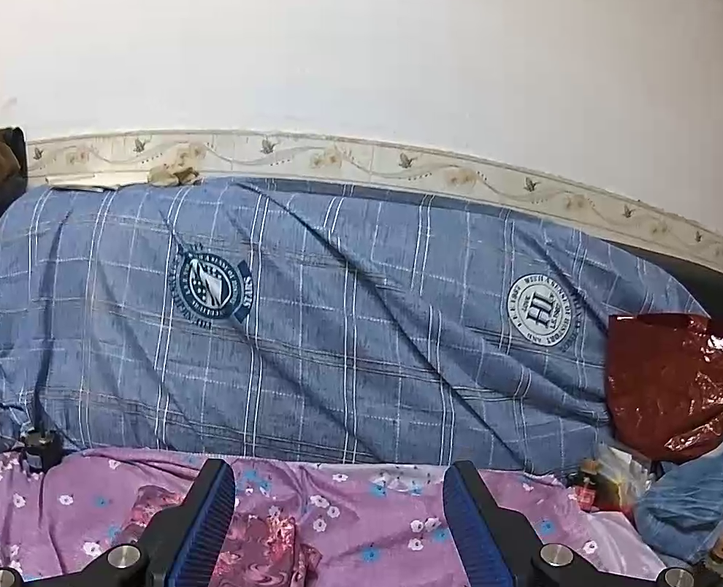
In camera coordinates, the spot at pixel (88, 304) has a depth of 25.1 inches.
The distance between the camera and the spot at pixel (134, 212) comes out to 27.1 inches.
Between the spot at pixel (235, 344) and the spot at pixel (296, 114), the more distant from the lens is the spot at pixel (296, 114).
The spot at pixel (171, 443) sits 24.1 inches from the camera.
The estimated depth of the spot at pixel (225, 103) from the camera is 35.0 inches.
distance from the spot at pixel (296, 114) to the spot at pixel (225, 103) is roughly 6.2 inches
